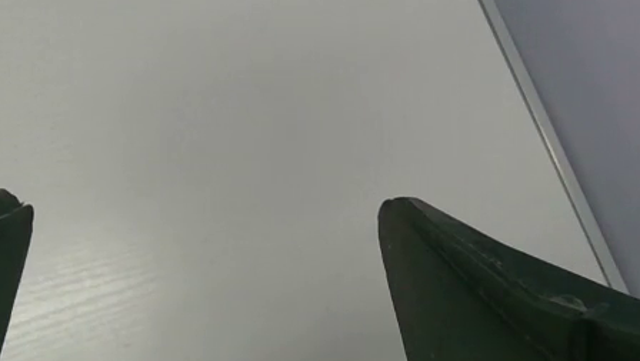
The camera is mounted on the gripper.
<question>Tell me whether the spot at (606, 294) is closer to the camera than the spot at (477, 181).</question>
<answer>Yep</answer>
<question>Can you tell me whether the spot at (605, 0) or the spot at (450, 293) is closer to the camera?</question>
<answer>The spot at (450, 293)</answer>
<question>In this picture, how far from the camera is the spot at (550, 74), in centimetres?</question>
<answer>52.0 cm</answer>
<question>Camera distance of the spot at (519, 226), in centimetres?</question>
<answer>48.2 cm</answer>
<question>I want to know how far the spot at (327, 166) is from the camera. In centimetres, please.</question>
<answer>46.0 cm</answer>
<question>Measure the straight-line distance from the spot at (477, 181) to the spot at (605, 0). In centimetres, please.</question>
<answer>15.3 cm</answer>
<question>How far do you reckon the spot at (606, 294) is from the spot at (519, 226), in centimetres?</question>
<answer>40.2 cm</answer>
